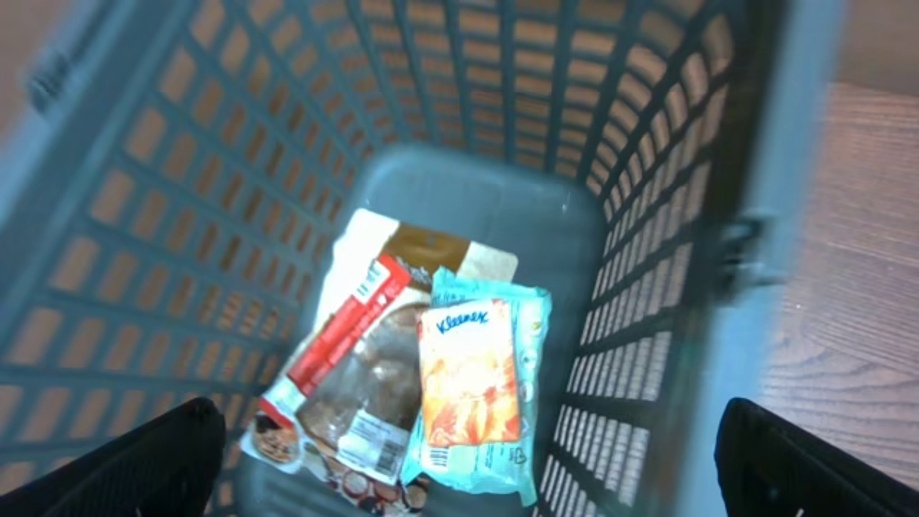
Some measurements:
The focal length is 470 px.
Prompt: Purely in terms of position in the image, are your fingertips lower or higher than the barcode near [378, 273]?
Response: Lower

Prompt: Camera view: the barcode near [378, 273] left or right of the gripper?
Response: Left

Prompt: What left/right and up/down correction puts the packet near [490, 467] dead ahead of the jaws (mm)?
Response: Right by 17 millimetres; down by 143 millimetres

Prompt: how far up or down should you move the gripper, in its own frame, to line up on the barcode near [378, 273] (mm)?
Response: Down by 110 millimetres

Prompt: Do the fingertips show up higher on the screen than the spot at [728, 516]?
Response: Yes

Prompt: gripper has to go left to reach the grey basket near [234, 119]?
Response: Yes

